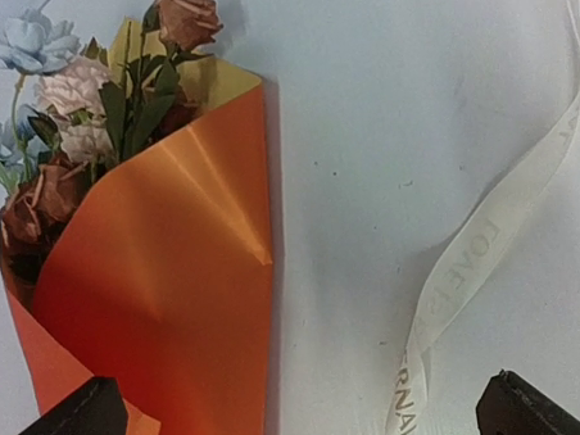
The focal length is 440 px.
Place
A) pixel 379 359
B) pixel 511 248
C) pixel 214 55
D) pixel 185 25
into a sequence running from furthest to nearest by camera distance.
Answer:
pixel 214 55 > pixel 185 25 > pixel 379 359 > pixel 511 248

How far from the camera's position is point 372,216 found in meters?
0.22

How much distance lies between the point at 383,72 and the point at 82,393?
20.5 cm

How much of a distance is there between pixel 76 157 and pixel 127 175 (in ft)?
0.29

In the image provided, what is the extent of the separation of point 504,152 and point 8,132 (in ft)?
1.18

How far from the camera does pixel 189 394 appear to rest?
0.685 ft

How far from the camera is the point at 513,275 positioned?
177mm

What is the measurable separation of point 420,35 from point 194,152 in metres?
0.13

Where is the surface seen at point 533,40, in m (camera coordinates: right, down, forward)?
(0.120, -0.085, 0.182)

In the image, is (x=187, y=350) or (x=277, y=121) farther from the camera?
(x=277, y=121)

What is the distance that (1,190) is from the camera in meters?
0.46

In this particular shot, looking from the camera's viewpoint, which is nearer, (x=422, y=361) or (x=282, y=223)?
(x=422, y=361)

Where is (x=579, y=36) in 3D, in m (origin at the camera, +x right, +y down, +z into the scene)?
(0.141, -0.085, 0.170)

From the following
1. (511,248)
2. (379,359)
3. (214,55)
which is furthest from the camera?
(214,55)

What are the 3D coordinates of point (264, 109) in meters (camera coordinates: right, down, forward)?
(-0.015, -0.065, 0.261)

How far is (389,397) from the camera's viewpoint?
19.8cm

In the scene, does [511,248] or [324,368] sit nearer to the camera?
[511,248]

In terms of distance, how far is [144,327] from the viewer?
0.693 feet

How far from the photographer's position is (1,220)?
0.26 meters

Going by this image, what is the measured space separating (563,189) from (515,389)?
12.1 cm

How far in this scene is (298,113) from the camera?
9.78 inches

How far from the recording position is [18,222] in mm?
258

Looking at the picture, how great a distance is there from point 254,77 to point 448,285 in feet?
0.55
